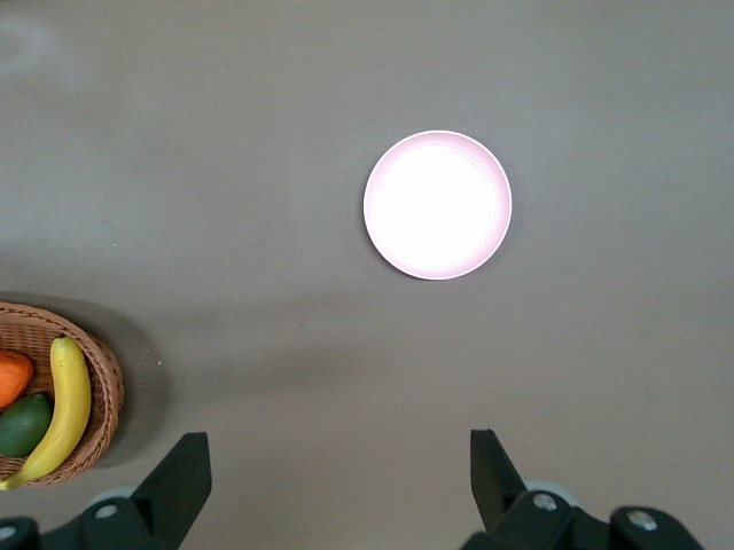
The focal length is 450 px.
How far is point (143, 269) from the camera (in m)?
0.624
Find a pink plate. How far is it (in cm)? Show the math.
Position in the image: (437, 194)
Opposite edges: (437, 131), (437, 279)
Apparent span = 279 - 131 = 148 px
True span ~ 19.6 cm
Distance from the camera = focal length * true span / apparent span = 450 * 19.6 / 148 = 59.6 cm
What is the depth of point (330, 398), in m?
0.643
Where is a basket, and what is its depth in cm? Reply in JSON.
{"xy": [29, 329], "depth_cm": 61.4}
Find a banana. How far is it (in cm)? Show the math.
Position in the image: (72, 389)
Opposite edges: (34, 479), (81, 352)
Apparent span = sqrt((81 - 34)**2 + (479 - 352)**2) = 135 px
True span ~ 17.0 cm
Distance from the camera = focal length * true span / apparent span = 450 * 17.0 / 135 = 56.7 cm
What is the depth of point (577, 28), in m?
0.587
